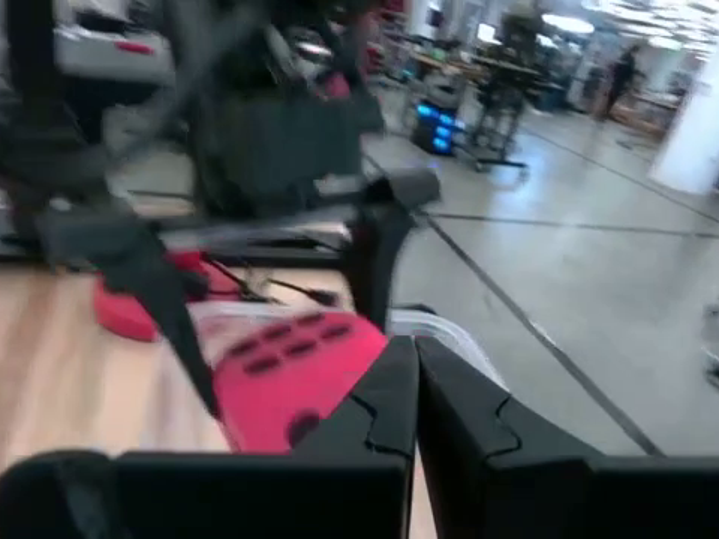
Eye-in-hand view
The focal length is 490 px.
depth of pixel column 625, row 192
4930 millimetres

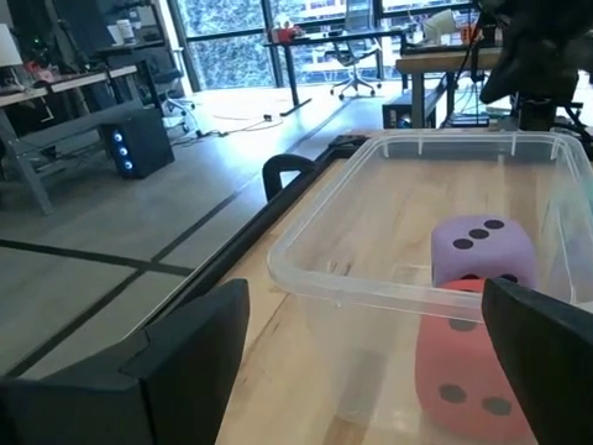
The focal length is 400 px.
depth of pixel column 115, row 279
2220 millimetres

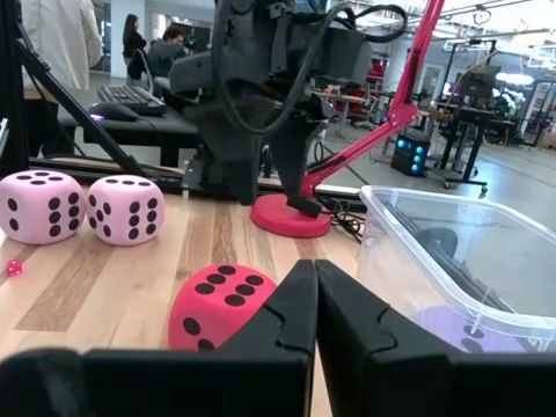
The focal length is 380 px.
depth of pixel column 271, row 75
287 millimetres

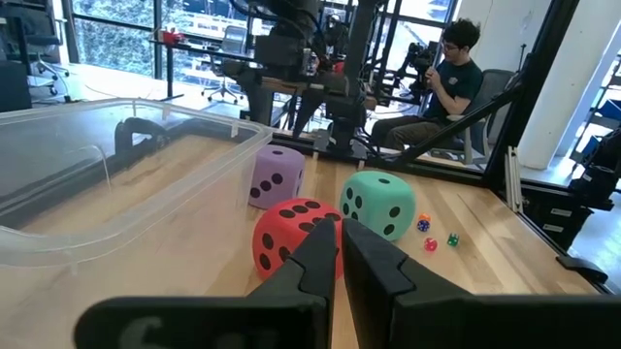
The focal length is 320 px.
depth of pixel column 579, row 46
3473 millimetres

